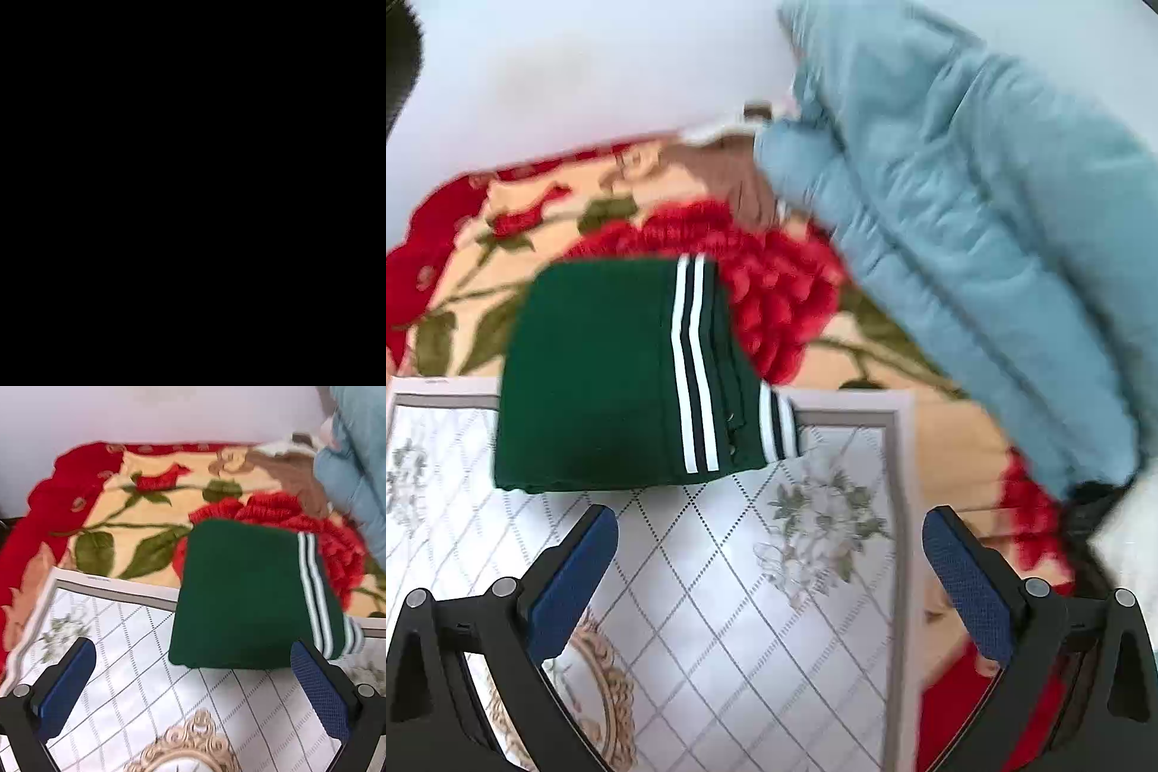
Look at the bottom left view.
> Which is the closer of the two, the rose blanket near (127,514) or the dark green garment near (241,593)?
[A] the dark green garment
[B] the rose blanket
A
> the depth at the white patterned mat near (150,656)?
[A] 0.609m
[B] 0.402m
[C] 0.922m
B
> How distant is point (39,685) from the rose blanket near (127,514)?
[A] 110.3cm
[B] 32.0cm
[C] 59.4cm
C
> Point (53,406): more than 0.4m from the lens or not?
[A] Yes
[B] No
A
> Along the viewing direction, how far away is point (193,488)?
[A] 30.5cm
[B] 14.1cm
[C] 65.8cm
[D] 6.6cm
C
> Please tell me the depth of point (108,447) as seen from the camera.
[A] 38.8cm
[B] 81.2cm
B
